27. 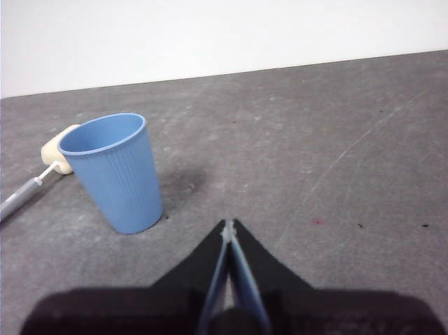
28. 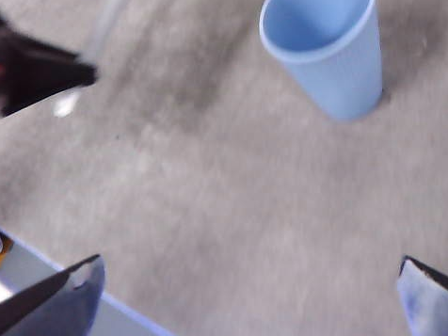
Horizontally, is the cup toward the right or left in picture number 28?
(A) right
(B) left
(A)

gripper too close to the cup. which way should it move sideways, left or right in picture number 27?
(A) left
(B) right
(B)

